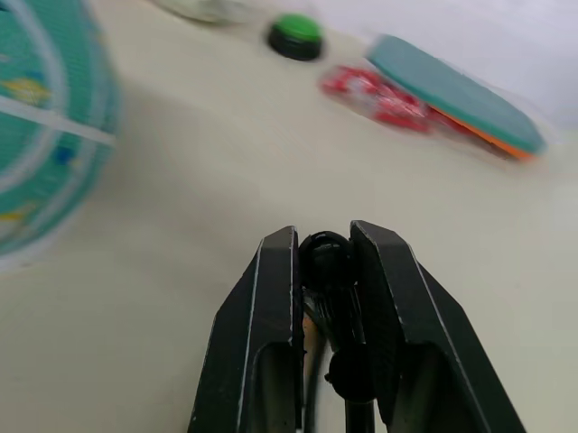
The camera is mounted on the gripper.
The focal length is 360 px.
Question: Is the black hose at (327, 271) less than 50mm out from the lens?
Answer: No

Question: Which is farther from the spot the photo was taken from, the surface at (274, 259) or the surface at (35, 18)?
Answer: surface at (35, 18)

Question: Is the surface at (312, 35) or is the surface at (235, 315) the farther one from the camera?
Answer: surface at (312, 35)

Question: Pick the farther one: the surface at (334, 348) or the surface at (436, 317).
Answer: surface at (334, 348)

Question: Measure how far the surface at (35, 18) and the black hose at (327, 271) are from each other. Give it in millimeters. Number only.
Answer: 171

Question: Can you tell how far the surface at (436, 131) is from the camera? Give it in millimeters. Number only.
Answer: 464

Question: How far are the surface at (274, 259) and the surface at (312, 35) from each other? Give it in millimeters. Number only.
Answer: 489

